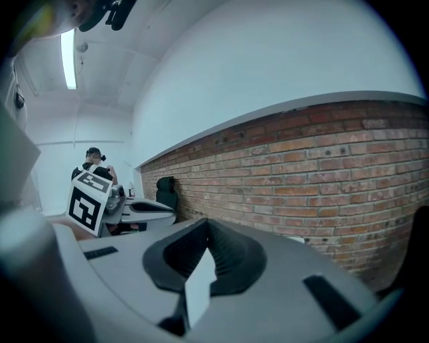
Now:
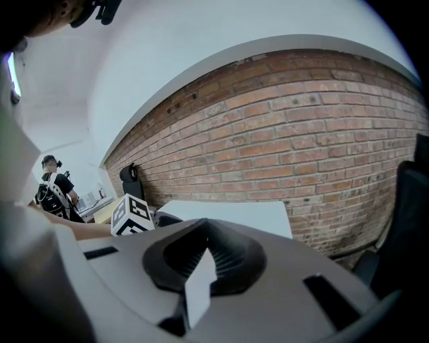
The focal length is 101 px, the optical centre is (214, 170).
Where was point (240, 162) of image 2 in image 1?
[274, 199]
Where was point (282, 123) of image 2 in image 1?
[314, 171]
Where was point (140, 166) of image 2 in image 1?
[178, 180]
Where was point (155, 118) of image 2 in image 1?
[203, 145]
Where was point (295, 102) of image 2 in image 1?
[328, 153]
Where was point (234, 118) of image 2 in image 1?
[274, 161]
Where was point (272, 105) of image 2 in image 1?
[308, 154]
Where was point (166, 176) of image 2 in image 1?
[202, 196]
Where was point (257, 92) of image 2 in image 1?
[297, 141]
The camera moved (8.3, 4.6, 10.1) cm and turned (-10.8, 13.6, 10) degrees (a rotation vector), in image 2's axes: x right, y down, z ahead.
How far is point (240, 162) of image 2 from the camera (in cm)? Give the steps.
Match in image 1: (274, 199)
Lens distortion: too large to triangulate
Depth by eye: about 47.2 cm
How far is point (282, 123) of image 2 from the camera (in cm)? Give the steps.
Match in image 1: (314, 171)
Lens distortion: too large to triangulate
Depth by eye: about 34.9 cm
